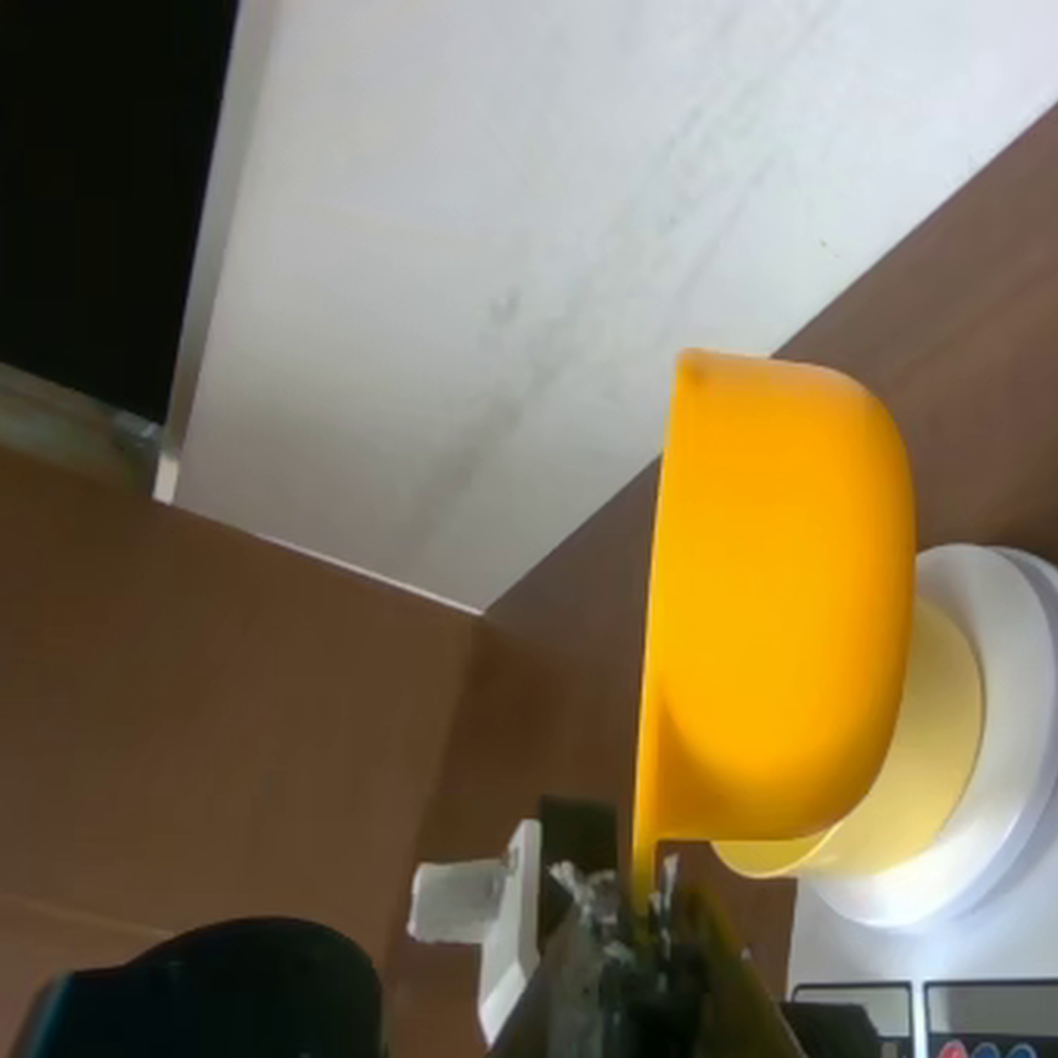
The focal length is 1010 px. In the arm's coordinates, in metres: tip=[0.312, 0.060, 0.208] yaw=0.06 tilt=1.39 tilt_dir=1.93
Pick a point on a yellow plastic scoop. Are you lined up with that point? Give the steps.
Yellow plastic scoop: pixel (777, 640)
Spot straight below the gripper: right of the image
Offset right in the image ≈ 0.017 m (measured in the arm's xy plane; from this camera angle, the point appears left of the landing spot)
Offset up in the image ≈ 0.024 m
Image right, in the arm's axes = (cos(yaw), sin(yaw)) = (cos(0.06), sin(0.06)) = (0.998, 0.060)
Image up, in the arm's axes = (-sin(yaw), cos(yaw)) = (-0.060, 0.998)
Move = offset right * image right + offset up * image up = 0.017 * (0.998, 0.060) + 0.024 * (-0.060, 0.998) = (0.016, 0.025) m
Goal = tip + move = (0.312, 0.060) + (0.016, 0.025) = (0.328, 0.085) m
Distance to move = sqrt(0.016^2 + 0.025^2) = 0.030 m
Lined up (within 0.02 m)? 0.030 >= 0.02, so no
